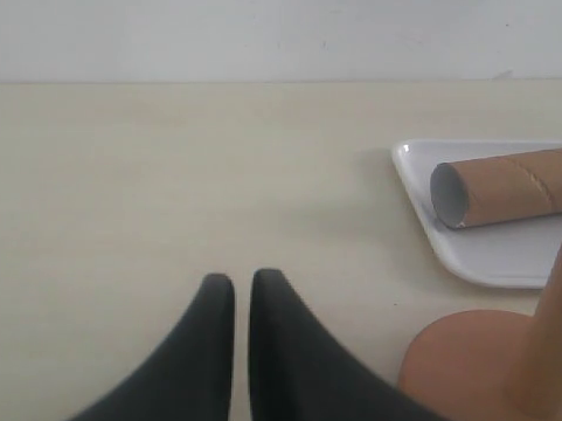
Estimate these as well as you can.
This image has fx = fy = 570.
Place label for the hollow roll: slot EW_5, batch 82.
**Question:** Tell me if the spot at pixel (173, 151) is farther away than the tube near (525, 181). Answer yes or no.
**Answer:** yes

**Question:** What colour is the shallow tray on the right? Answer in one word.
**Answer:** White

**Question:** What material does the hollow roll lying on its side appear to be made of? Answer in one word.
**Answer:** Cardboard

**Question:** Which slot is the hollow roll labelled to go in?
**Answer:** The hollow roll is labelled to go in slot EW_5.

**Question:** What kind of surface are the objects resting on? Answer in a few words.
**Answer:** A pale wood-look tabletop

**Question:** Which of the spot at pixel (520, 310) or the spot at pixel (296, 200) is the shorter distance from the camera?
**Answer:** the spot at pixel (520, 310)

